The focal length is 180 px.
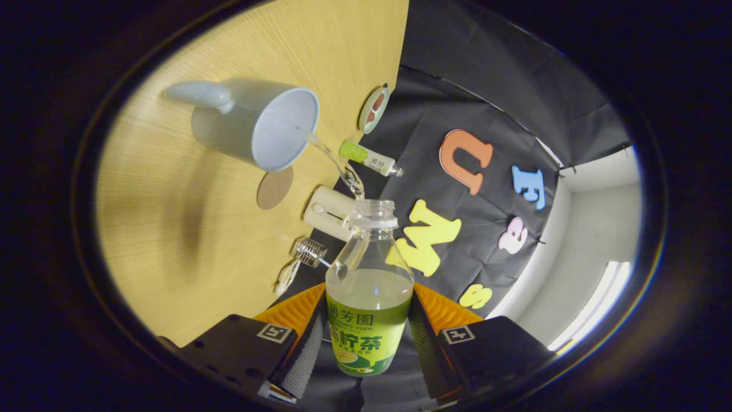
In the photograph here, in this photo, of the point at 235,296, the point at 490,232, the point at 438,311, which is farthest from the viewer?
the point at 490,232

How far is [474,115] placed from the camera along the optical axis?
28.64 inches

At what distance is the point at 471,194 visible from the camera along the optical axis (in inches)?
31.81

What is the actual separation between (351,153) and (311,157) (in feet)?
0.47

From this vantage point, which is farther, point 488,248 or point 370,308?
point 488,248

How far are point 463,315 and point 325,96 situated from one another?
0.43 metres

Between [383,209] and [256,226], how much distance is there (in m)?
0.34

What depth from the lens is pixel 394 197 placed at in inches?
30.94

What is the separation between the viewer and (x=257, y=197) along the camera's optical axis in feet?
0.95

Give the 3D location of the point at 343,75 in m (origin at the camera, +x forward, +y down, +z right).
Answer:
(0.303, -0.349, -0.062)

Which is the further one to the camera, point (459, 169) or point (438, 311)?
point (459, 169)

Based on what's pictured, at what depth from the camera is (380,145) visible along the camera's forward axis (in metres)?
0.75

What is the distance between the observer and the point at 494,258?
2.884 feet

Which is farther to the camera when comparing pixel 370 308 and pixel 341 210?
pixel 341 210

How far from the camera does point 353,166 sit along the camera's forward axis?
75.4cm

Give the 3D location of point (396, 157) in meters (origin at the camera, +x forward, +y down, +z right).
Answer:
(0.758, -0.259, 0.109)

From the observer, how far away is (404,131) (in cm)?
74.0

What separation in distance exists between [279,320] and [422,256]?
84.8 cm

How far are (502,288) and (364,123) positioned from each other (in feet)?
4.53

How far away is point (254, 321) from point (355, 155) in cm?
52.5

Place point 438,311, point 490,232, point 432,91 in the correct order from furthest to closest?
point 490,232, point 432,91, point 438,311

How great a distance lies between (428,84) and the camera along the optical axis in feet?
2.26

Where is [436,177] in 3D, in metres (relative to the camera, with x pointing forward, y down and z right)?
(0.783, -0.168, 0.291)
